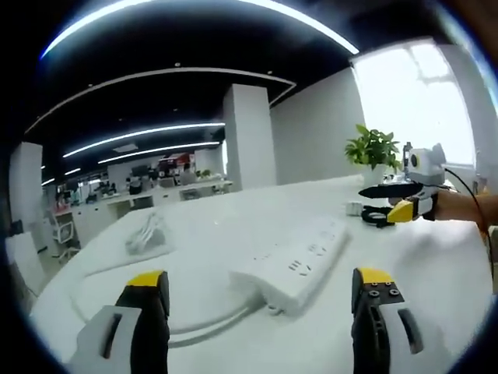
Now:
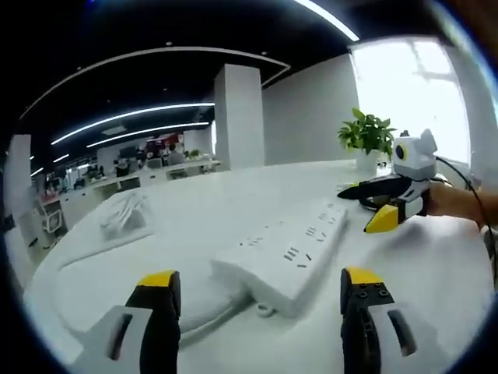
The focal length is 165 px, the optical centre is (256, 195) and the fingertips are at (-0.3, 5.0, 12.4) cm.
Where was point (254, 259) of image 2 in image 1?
[265, 269]
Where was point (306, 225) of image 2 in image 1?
[310, 241]
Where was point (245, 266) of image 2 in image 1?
[258, 275]
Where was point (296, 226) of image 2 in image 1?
[302, 242]
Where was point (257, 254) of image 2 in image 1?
[268, 265]
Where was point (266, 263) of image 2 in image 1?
[275, 271]
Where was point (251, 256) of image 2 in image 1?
[263, 267]
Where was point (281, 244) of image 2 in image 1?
[287, 257]
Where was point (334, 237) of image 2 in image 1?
[333, 251]
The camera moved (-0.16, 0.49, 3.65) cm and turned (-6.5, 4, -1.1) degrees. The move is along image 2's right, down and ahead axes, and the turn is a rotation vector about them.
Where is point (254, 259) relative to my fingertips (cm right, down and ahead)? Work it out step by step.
Match in image 1: (265, 269)
Lens distortion: too large to triangulate
Depth ≈ 14.2 cm
Right of the camera ≈ -0.1 cm
Down from the camera ≈ 5.7 cm
Offset = (right, down, depth) - fingertips = (-0.1, 5.7, 14.2) - (-0.3, 5.0, 12.4) = (0.2, 0.7, 1.8) cm
If I closed now, would that point be between the fingertips? no
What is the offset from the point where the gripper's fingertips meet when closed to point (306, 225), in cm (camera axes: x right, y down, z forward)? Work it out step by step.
Match in image 1: (310, 241)
Lens distortion: too large to triangulate
Depth ≈ 19.4 cm
Right of the camera ≈ 6.2 cm
Down from the camera ≈ 3.7 cm
Offset = (right, down, depth) - fingertips = (6.2, 3.7, 19.4) - (-0.3, 5.0, 12.4) = (6.5, -1.3, 7.0) cm
If I closed now, would that point be between the fingertips? no
